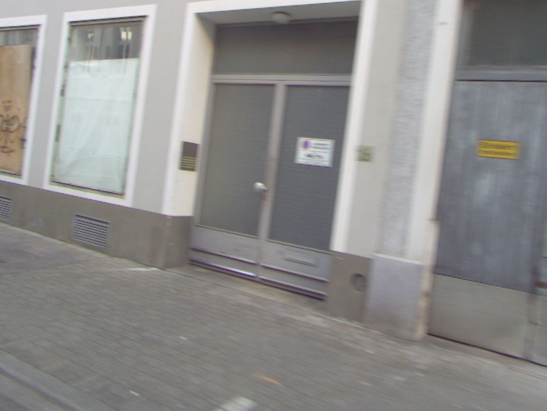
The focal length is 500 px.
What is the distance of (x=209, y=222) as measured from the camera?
709 cm

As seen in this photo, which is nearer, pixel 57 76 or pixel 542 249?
pixel 542 249

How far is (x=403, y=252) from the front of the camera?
4.84 meters

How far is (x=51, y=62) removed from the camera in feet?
25.9

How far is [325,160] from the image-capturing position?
5.79m

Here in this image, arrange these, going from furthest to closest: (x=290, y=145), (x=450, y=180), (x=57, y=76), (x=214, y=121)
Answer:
(x=57, y=76) > (x=214, y=121) > (x=290, y=145) > (x=450, y=180)

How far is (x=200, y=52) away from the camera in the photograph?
21.3ft

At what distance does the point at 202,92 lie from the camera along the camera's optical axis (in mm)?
6626

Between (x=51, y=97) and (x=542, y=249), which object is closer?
(x=542, y=249)

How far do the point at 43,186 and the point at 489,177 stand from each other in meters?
6.48

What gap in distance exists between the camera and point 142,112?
6805 mm

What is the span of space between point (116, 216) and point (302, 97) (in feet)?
10.0

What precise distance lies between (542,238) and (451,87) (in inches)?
62.1

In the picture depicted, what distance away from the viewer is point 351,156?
5137 millimetres

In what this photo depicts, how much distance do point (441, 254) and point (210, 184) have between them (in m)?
3.30

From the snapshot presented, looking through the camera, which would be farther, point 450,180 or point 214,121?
point 214,121

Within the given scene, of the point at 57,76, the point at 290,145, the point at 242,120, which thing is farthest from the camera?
the point at 57,76

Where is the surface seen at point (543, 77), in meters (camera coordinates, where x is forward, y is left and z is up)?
(4.43, -2.43, 1.11)

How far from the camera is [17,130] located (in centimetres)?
835

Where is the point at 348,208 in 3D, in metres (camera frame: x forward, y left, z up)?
(5.14, -0.77, -0.03)

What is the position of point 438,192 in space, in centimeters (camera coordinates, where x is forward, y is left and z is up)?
(487, -161, 12)

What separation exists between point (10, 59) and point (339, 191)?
6240mm

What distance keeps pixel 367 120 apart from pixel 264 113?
1.68 meters
